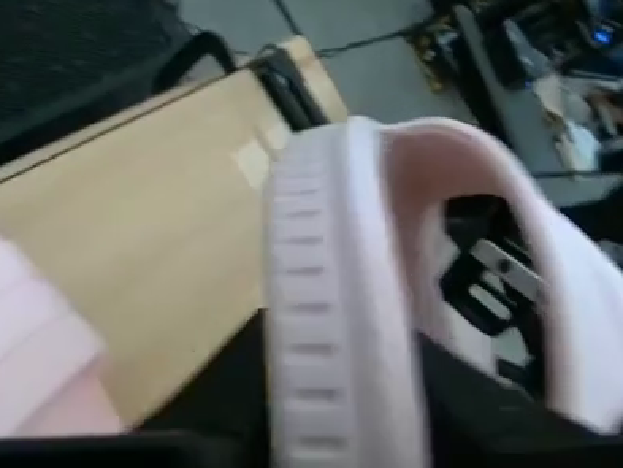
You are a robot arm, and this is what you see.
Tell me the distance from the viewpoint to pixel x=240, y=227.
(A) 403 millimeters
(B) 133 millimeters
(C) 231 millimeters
A

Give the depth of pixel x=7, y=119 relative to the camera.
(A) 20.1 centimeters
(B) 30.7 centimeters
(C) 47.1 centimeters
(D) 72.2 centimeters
D

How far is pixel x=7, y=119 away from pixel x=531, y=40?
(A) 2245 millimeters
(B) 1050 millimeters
B

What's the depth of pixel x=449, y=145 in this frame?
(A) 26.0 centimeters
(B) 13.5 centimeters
B

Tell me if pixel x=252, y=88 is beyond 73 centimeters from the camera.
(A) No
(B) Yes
A

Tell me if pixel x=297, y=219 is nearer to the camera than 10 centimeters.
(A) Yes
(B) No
A

